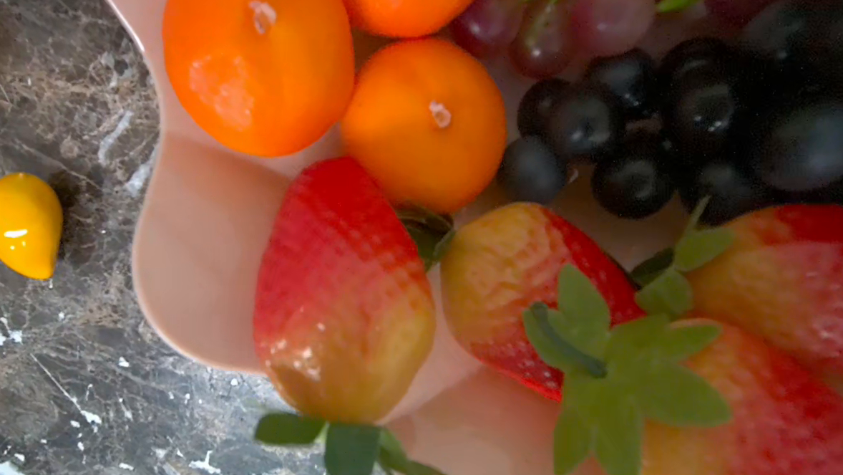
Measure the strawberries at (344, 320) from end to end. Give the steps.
Actual size: about 5.2 cm
Edges: (334, 421), (361, 165)
Size in pixels = sqrt((361 - 334)^2 + (421 - 165)^2) = 257 px
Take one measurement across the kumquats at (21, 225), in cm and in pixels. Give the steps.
Actual size: about 3.5 cm
Edges: (11, 268), (33, 175)
Size in pixels = sqrt((33 - 11)^2 + (268 - 175)^2) = 96 px
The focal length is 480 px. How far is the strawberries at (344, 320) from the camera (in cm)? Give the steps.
Depth = focal length * actual size / size in pixels = 480 * 5.2 / 257 = 9.7 cm
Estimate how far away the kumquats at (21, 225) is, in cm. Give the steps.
Depth = focal length * actual size / size in pixels = 480 * 3.5 / 96 = 17.5 cm
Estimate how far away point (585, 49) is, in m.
0.121
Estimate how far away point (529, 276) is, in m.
0.109
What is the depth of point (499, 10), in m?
0.121
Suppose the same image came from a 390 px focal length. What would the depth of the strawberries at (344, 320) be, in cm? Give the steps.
Depth = focal length * actual size / size in pixels = 390 * 5.2 / 257 = 7.9 cm
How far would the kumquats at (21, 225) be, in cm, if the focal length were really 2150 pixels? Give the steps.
Depth = focal length * actual size / size in pixels = 2150 * 3.5 / 96 = 78.4 cm
